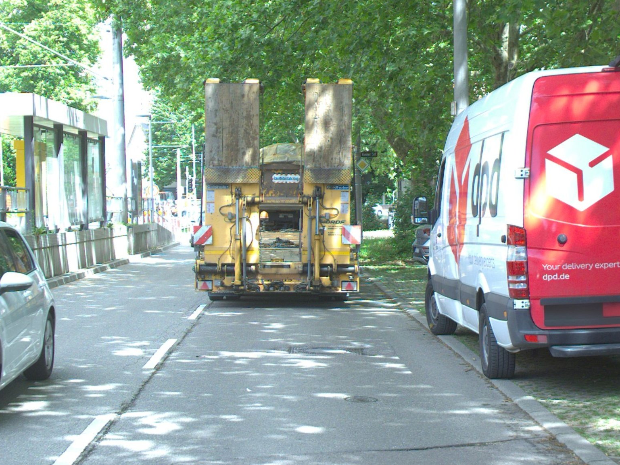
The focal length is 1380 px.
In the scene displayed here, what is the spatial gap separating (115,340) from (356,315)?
484 cm

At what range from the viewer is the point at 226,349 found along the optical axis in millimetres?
15208

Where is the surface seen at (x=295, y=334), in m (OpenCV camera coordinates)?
(-0.18, 1.26, 17.14)

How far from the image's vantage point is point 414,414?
1059 centimetres

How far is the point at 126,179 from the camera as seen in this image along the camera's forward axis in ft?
138

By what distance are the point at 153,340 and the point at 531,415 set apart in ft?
22.4

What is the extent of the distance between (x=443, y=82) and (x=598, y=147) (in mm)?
13652

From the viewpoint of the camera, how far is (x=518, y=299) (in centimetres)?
1095

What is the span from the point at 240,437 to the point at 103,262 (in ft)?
83.3

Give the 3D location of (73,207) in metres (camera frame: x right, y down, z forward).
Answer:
(-5.20, -0.55, 30.30)

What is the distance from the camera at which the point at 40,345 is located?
36.9ft

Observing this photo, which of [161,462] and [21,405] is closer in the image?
[161,462]

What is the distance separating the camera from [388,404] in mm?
10955

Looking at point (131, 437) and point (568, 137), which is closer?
point (131, 437)

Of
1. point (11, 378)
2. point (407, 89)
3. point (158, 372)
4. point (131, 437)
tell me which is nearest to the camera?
point (131, 437)

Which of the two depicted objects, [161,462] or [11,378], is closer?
[161,462]

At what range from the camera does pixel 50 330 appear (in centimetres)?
1168

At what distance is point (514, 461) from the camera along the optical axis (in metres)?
8.50

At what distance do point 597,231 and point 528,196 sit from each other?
589 mm

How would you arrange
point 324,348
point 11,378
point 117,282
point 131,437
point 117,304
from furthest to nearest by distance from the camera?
point 117,282, point 117,304, point 324,348, point 11,378, point 131,437

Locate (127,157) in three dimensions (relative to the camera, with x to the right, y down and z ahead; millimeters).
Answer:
(-5533, -2277, 41900)

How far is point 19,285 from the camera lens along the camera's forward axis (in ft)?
35.8

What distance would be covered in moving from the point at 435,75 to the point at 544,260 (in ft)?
41.4
